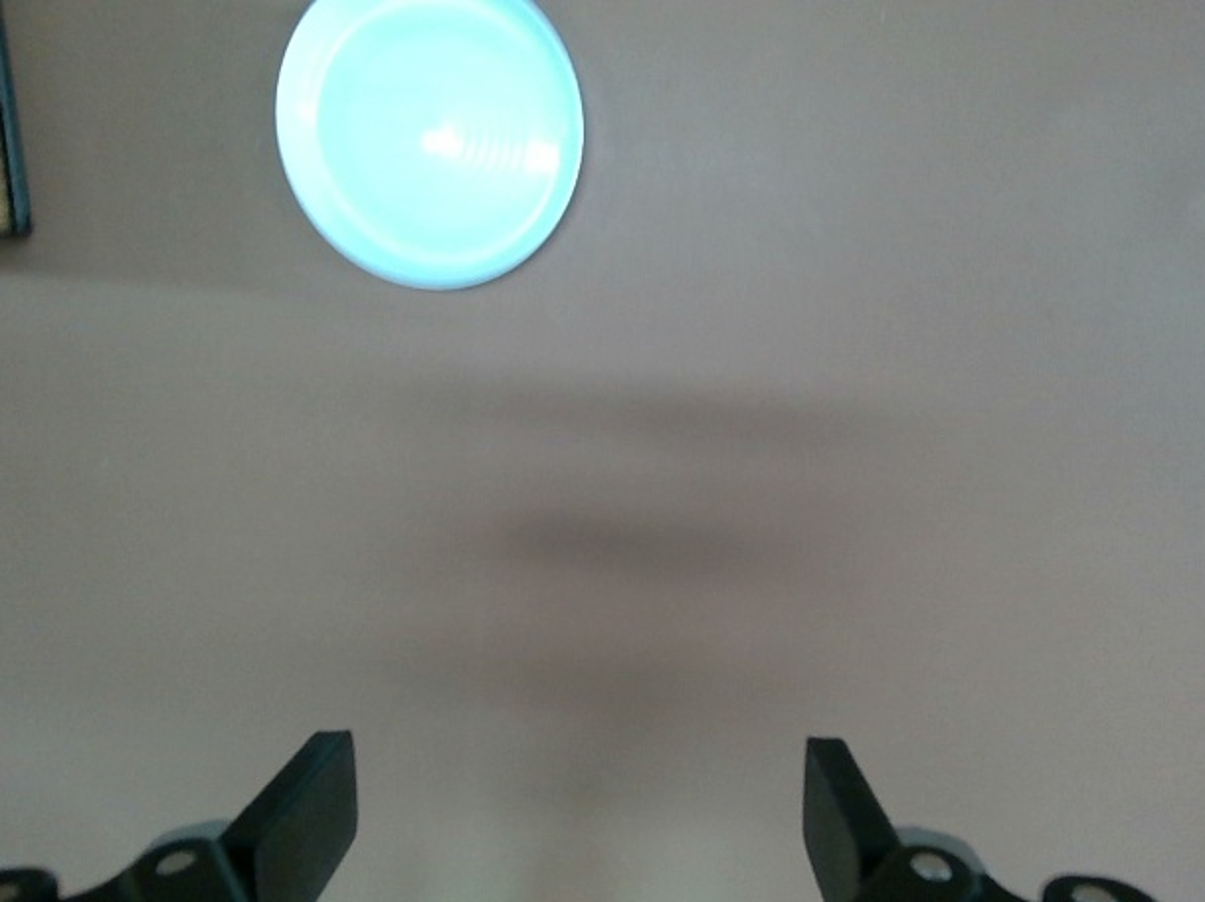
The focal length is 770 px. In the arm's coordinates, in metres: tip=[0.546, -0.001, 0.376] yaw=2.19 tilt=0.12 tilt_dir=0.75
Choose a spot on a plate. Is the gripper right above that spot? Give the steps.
Plate: at (432, 119)
Going straight down, the gripper lands at: (608, 434)
Offset right in the image ≈ -0.106 m
Offset up in the image ≈ 0.204 m
Image right, in the arm's axes = (cos(yaw), sin(yaw)) = (cos(2.19), sin(2.19)) = (-0.580, 0.814)
Image up, in the arm's axes = (-sin(yaw), cos(yaw)) = (-0.814, -0.580)
Move = offset right * image right + offset up * image up = -0.106 * (-0.580, 0.814) + 0.204 * (-0.814, -0.580) = (-0.105, -0.205) m
New position = tip + move = (0.546, -0.001) + (-0.105, -0.205) = (0.441, -0.206) m
Length of the move = sqrt((-0.105)^2 + (-0.205)^2) = 0.230 m
Lined up (within 0.02 m)? 0.230 >= 0.02, so no
